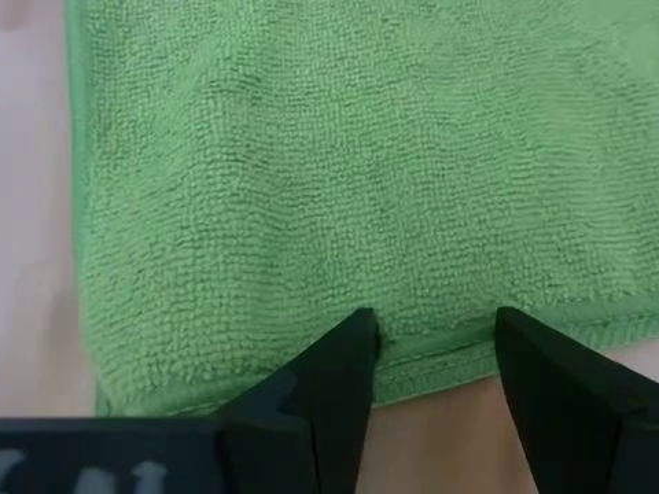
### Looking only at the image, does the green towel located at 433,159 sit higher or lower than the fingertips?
higher

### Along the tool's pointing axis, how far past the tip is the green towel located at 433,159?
2.2 centimetres

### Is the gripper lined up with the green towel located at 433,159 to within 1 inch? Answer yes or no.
no

